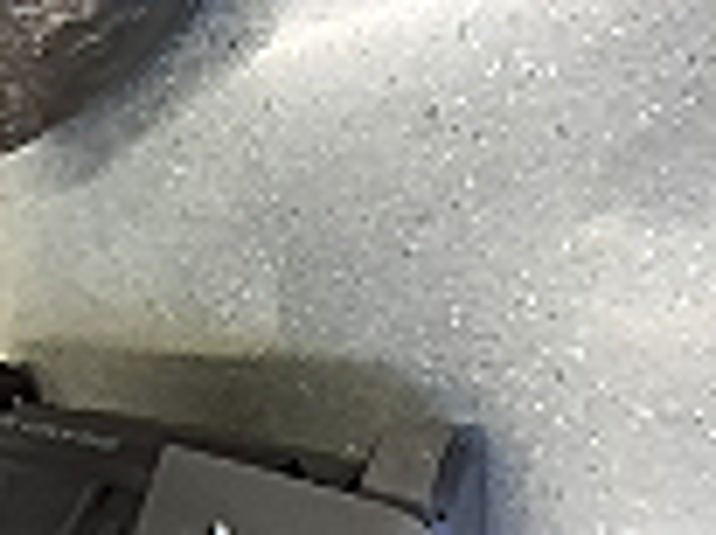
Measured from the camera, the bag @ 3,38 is 51.1cm away.
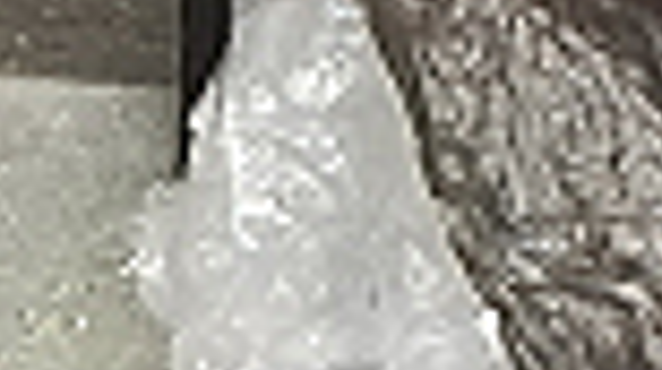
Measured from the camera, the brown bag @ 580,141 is 12.5cm away.
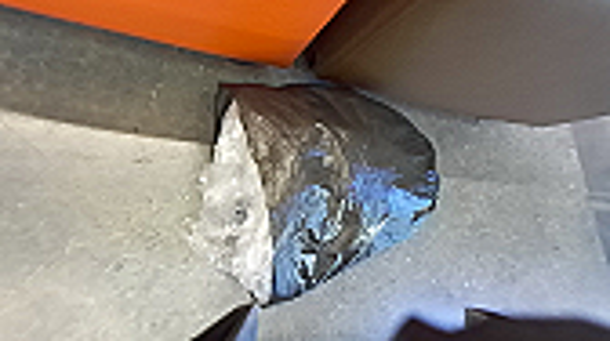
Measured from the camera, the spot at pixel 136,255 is 49.5cm away.
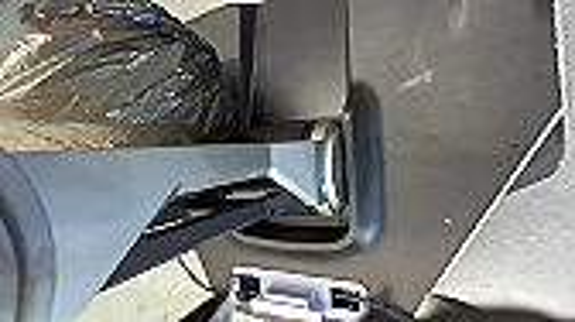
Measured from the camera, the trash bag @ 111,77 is 29.6cm away.
